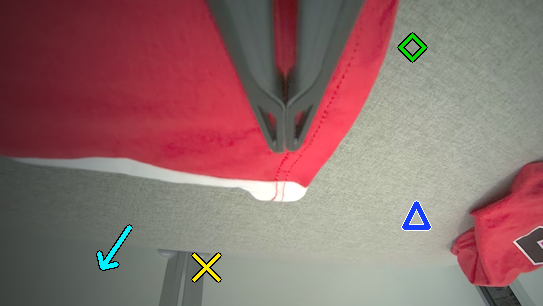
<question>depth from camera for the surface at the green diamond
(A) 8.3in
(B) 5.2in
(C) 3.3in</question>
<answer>(B)</answer>
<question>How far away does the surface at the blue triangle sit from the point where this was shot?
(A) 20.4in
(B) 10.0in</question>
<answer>(B)</answer>
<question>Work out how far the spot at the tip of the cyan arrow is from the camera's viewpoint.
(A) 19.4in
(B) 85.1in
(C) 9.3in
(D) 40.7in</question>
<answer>(A)</answer>
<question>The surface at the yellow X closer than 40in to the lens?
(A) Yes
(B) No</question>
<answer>(A)</answer>
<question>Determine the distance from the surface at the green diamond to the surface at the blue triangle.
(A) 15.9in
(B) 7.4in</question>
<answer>(B)</answer>
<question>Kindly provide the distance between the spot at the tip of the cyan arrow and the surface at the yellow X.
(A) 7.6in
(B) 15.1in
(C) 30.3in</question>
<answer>(A)</answer>
